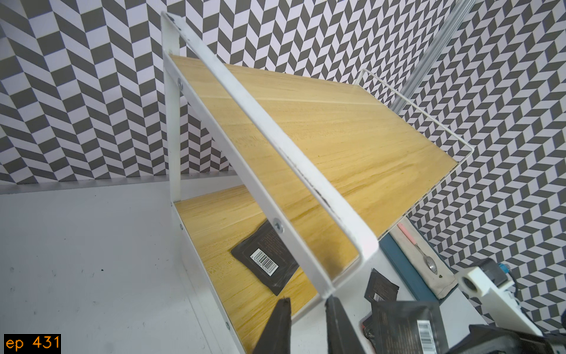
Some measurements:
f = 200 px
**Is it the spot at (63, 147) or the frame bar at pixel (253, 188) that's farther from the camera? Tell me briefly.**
The spot at (63, 147), I'd say.

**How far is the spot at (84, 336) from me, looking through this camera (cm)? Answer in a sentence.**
That's 27.6 cm.

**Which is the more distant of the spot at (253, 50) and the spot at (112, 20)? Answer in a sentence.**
The spot at (253, 50) is further.

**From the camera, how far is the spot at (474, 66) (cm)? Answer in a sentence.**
It's 57.9 cm away.

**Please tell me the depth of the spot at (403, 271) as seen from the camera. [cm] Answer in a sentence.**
The spot at (403, 271) sits about 55.4 cm away.

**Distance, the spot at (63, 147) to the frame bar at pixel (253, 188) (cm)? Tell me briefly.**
Approximately 47.0 cm.

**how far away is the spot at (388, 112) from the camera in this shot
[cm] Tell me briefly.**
31.8 cm from the camera.

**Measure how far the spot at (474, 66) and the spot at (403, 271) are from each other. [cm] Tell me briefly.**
Best guess: 59.9 cm.

